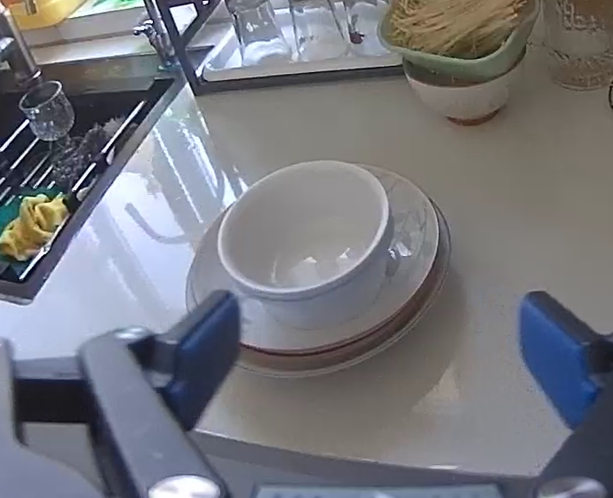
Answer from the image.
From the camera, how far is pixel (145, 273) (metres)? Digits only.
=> 0.585
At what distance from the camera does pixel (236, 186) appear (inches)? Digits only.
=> 25.2
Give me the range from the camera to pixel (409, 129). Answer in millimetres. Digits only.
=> 630
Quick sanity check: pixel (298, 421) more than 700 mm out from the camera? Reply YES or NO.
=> NO.
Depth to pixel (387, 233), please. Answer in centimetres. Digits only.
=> 42.1
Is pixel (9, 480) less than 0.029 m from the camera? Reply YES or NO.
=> NO.
